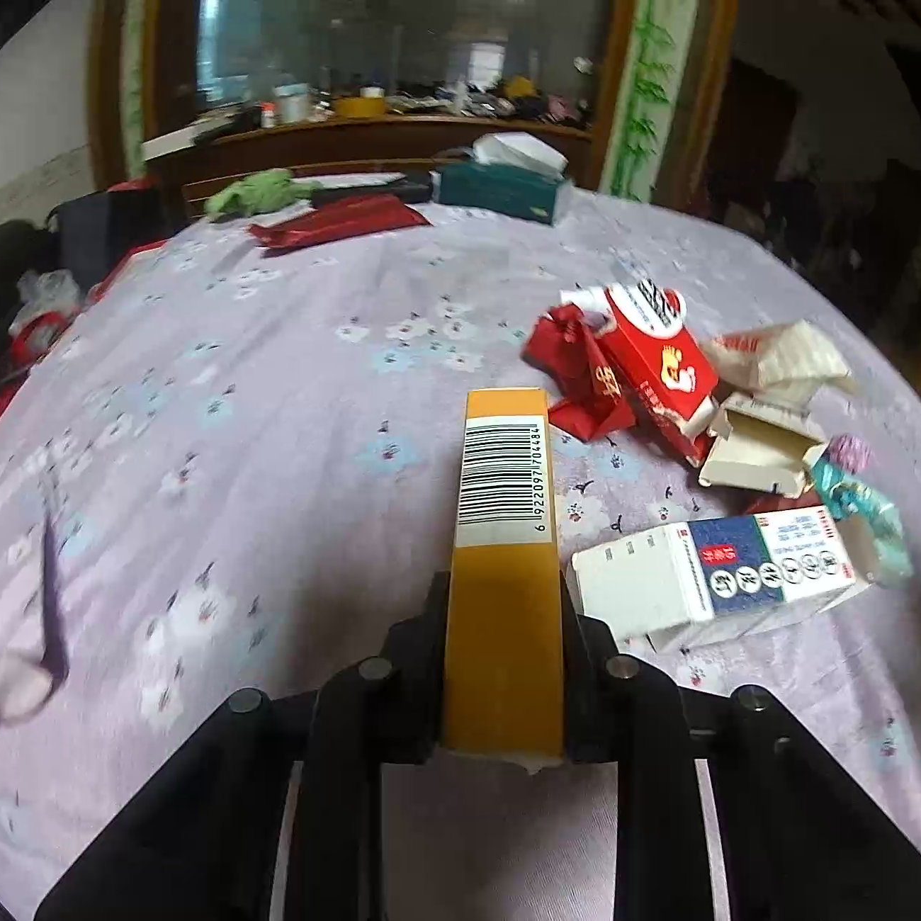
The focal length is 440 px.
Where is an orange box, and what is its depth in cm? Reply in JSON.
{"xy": [503, 673], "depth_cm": 8.0}
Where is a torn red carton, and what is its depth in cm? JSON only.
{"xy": [645, 340], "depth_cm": 17.9}
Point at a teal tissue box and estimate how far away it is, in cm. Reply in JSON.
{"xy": [507, 190], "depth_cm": 41.5}
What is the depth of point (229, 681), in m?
0.112
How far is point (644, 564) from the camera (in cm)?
12.8
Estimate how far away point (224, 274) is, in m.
0.293
